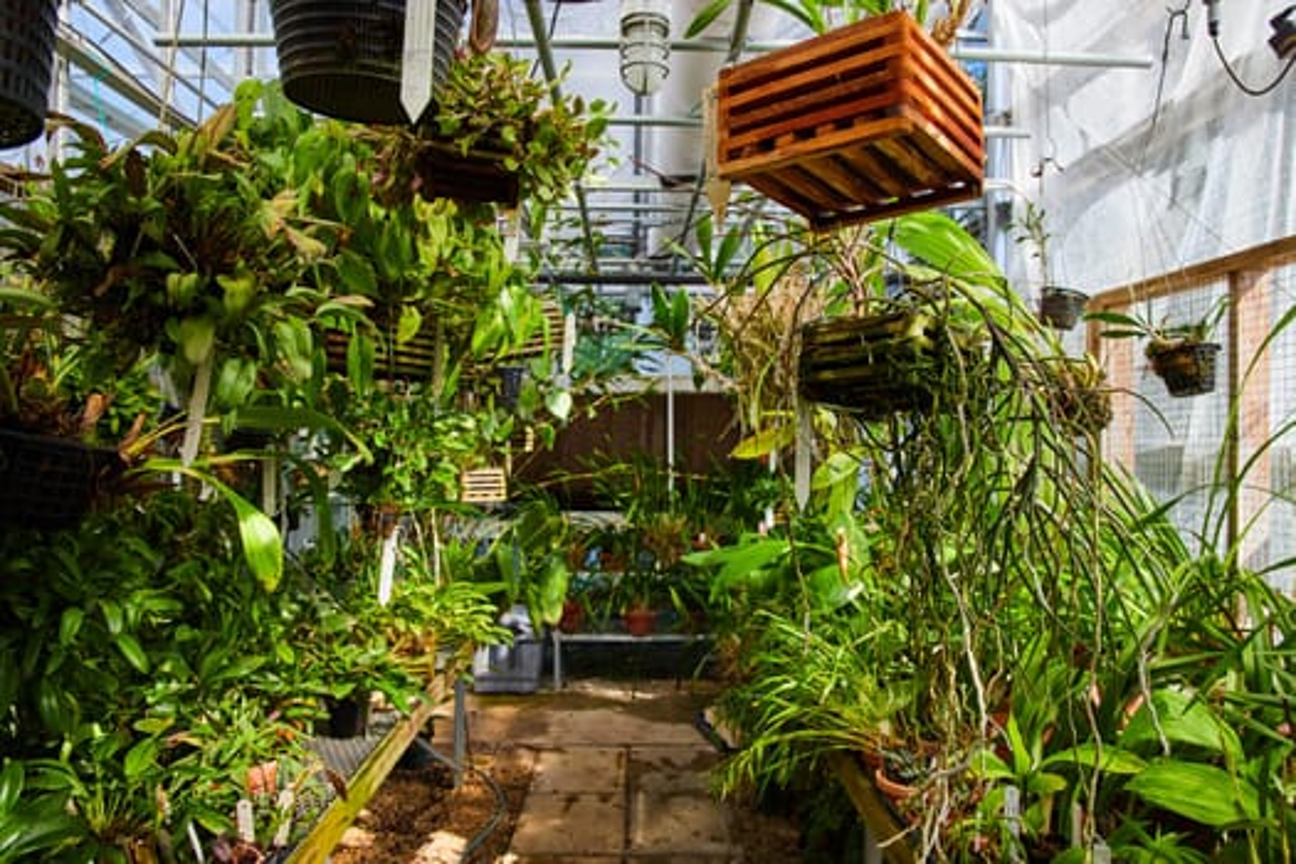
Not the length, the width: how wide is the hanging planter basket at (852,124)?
0.24 metres
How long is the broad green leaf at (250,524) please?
0.21 metres
